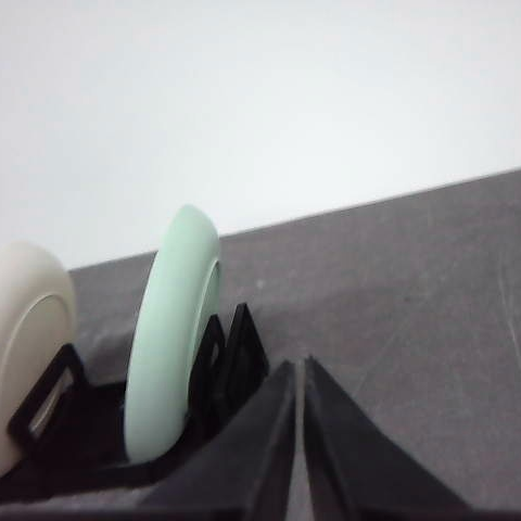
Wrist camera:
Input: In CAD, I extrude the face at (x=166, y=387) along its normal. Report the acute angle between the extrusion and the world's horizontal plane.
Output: Approx. 9°
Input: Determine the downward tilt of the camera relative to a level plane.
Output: Approx. 26°
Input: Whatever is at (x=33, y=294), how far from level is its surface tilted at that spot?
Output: Approx. 75°
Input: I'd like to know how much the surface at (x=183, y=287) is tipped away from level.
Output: Approx. 81°
